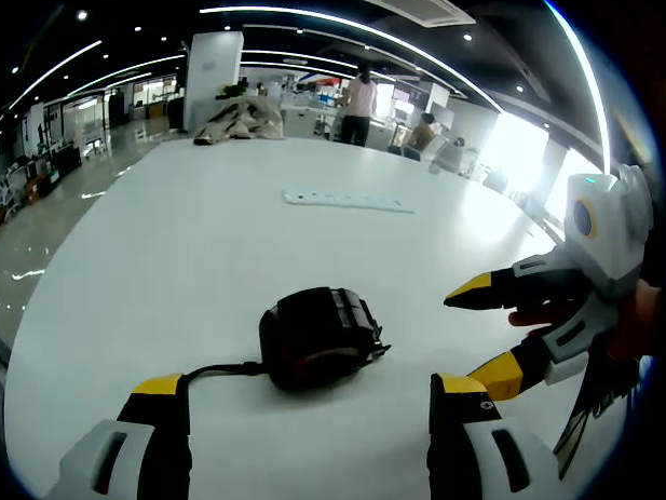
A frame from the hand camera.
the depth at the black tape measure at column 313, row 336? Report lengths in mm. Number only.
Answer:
129
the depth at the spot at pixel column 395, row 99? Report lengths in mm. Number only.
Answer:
3278
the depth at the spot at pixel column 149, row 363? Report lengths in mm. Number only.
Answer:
139
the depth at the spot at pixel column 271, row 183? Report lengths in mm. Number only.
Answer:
468
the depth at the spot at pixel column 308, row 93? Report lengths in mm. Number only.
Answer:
4283
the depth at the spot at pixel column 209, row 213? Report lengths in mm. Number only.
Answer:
335
